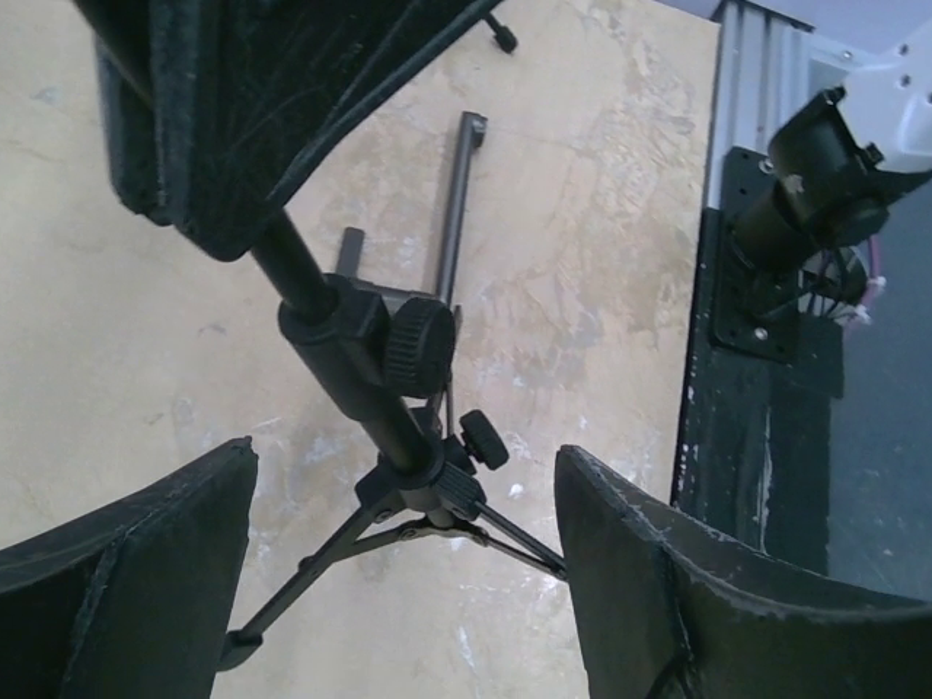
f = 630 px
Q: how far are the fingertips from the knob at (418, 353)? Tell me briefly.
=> Close to 0.030m.
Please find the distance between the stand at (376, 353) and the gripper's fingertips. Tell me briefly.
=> 0.027m away.
